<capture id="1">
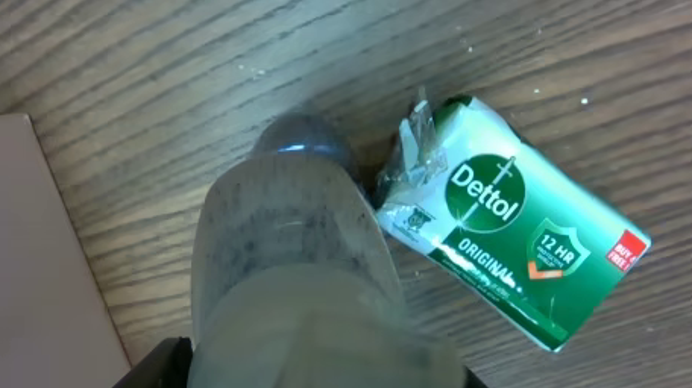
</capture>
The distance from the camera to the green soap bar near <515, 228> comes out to seven inches.
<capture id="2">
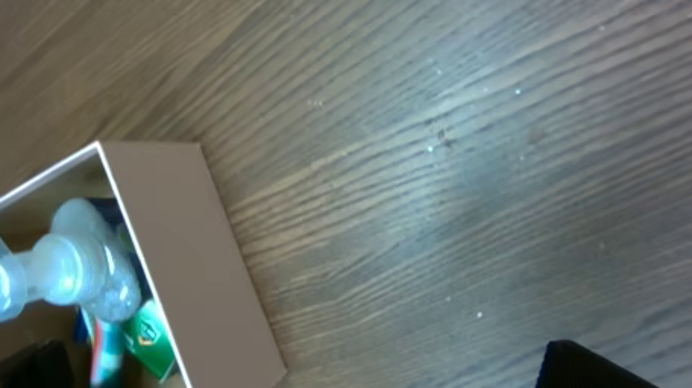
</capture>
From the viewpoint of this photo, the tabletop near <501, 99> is twelve inches away.
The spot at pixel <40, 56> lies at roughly sixteen inches from the camera.
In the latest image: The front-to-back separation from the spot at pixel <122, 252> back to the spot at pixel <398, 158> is two inches.
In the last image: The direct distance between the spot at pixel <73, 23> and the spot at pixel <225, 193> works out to eight inches.
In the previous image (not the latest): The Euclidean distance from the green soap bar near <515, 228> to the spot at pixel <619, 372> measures four inches.
